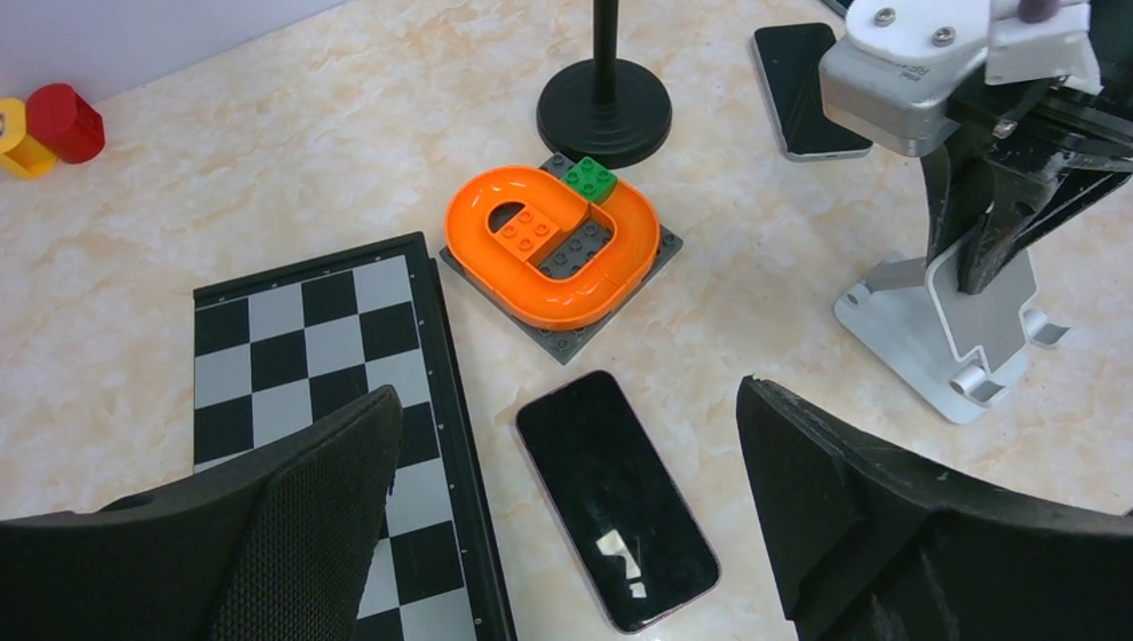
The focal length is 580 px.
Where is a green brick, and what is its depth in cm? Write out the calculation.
Position in the image: (588, 179)
Endpoints: (572, 166), (609, 193)
Span in the image = sqrt((609 - 572)**2 + (193 - 166)**2) = 46 px
Actual span ~ 3.5 cm
Depth = focal length * actual span / span in the image = 580 * 3.5 / 46 = 44.1 cm
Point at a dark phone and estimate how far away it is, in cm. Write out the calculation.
Position in the image: (635, 534)
Endpoints: (564, 527), (667, 474)
Span in the image = sqrt((667 - 564)**2 + (527 - 474)**2) = 116 px
Actual span ~ 6.9 cm
Depth = focal length * actual span / span in the image = 580 * 6.9 / 116 = 34.5 cm
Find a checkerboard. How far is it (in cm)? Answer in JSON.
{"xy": [324, 327], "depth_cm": 37.0}
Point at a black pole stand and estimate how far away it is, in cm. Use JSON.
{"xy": [603, 114], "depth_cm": 46.6}
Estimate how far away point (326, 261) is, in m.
0.392
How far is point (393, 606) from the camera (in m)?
0.299
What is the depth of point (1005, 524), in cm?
6.1
